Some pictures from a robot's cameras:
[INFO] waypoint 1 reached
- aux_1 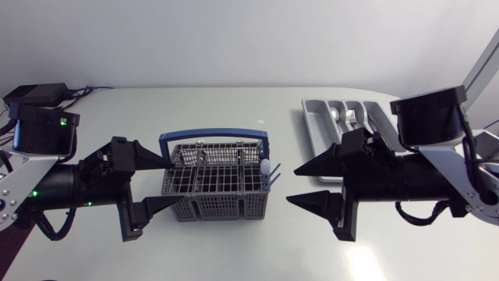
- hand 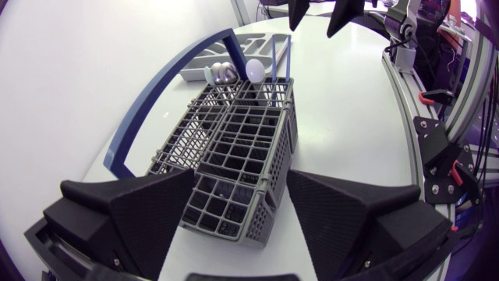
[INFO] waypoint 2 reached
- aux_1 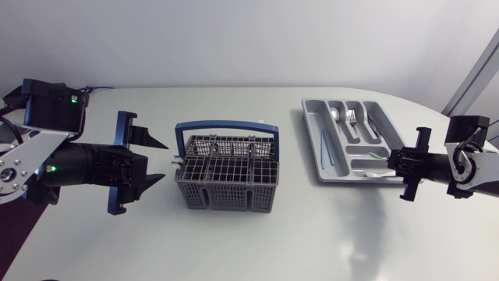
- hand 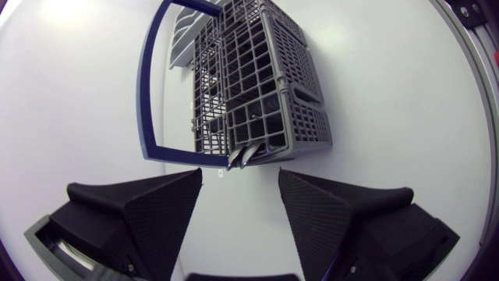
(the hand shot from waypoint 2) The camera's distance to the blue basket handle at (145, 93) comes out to 12.6 centimetres.
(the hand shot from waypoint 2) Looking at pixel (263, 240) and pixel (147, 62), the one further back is pixel (263, 240).
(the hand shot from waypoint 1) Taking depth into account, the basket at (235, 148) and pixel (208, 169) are 3.6 centimetres apart.
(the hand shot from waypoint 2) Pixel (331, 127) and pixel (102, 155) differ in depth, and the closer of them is pixel (331, 127).
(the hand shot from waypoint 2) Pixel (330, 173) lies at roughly 21.3 centimetres from the camera.
